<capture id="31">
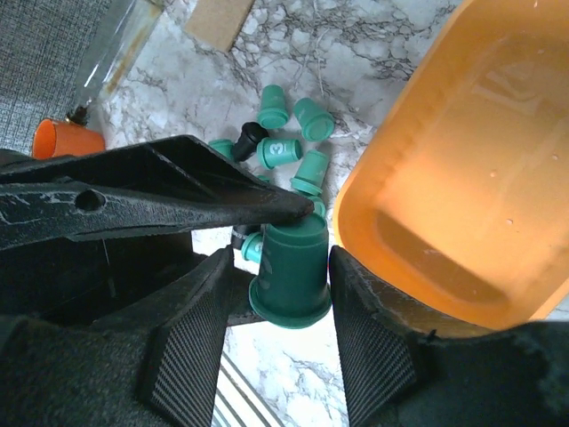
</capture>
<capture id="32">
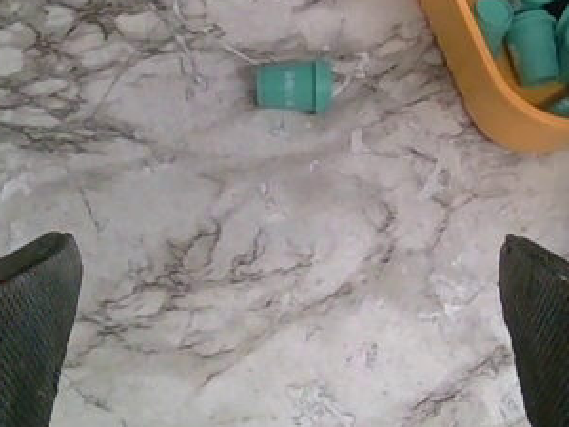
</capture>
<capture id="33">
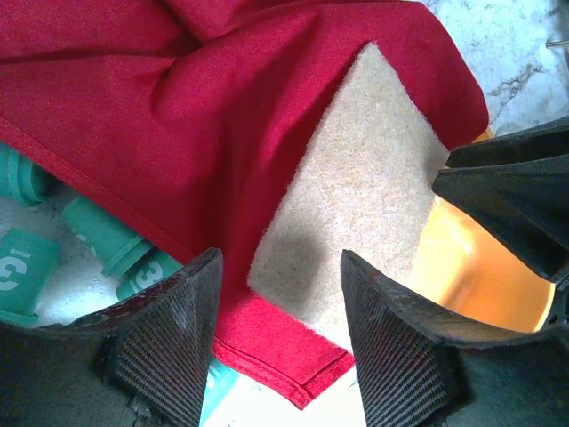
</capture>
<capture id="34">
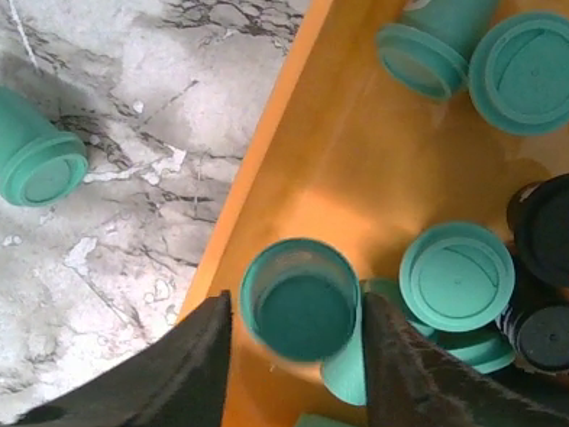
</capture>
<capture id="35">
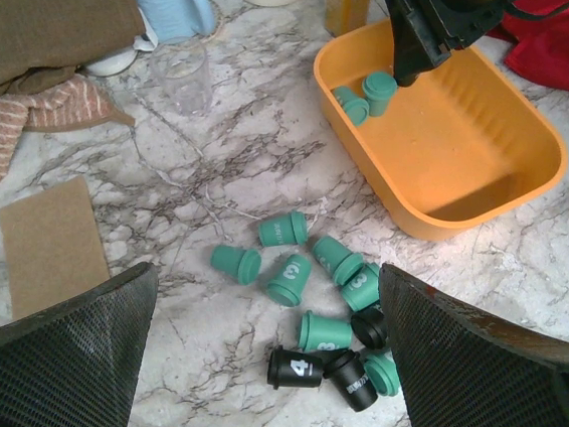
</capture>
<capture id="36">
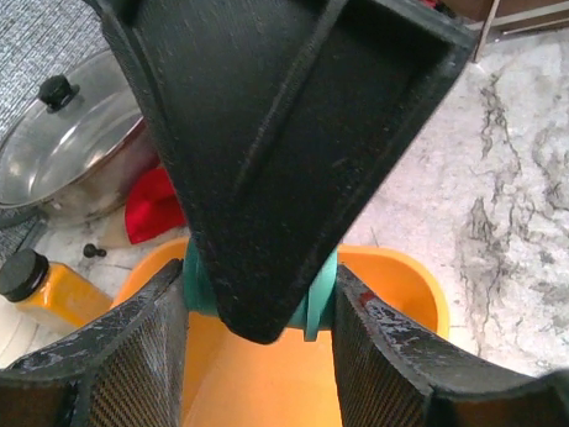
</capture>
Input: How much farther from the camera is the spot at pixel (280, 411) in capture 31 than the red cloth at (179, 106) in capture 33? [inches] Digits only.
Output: 8.0
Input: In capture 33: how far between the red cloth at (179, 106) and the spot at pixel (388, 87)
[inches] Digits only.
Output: 4.6
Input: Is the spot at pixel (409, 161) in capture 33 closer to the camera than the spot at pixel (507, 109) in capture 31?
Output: Yes.
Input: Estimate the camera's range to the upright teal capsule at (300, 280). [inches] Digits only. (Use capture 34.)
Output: 5.1
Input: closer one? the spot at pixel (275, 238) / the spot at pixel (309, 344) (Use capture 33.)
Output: spot at pixel (275, 238)
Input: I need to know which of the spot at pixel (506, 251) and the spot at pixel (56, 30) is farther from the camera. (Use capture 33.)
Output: spot at pixel (506, 251)
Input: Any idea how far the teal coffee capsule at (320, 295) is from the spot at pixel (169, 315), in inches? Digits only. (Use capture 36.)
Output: 1.7
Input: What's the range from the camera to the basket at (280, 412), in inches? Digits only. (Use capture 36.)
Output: 13.1
